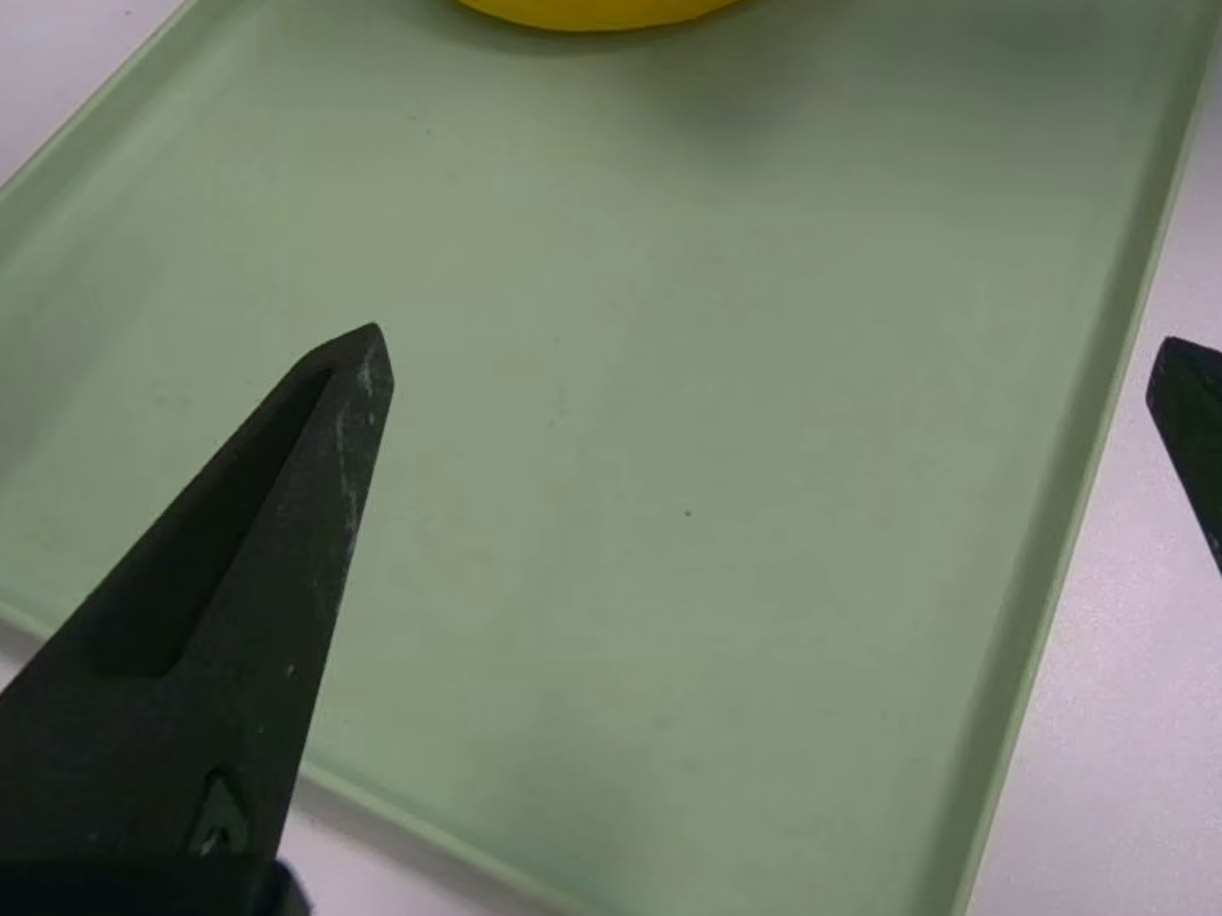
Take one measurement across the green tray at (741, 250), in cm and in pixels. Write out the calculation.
Physical size ≈ 28.0 cm
Edge pixels: (50, 142), (1096, 453)
Apparent size = √((1096 - 50)² + (453 - 142)²) = 1091 px
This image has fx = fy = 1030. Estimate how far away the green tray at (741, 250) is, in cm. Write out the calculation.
Depth = focal length · physical size / apparent size = 1030 · 28.0 / 1091 = 26.4 cm
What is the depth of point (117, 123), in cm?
27.0
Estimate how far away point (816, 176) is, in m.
0.29
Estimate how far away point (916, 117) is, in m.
0.31
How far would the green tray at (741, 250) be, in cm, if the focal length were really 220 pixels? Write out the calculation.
Depth = focal length · physical size / apparent size = 220 · 28.0 / 1091 = 5.6 cm
